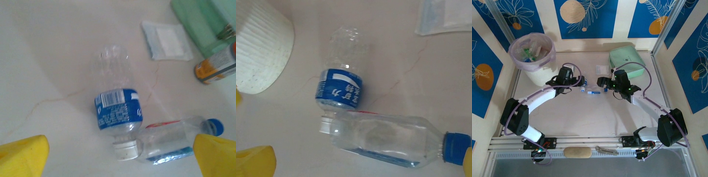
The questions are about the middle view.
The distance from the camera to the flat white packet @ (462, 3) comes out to 25 cm.
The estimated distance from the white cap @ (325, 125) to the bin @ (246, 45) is 24 cm.
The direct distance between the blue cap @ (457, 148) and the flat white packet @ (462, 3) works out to 20 cm.
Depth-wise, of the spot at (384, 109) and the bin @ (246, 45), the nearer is the spot at (384, 109).
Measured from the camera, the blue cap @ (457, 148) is 17 cm away.
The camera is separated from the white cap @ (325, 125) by 27 cm.
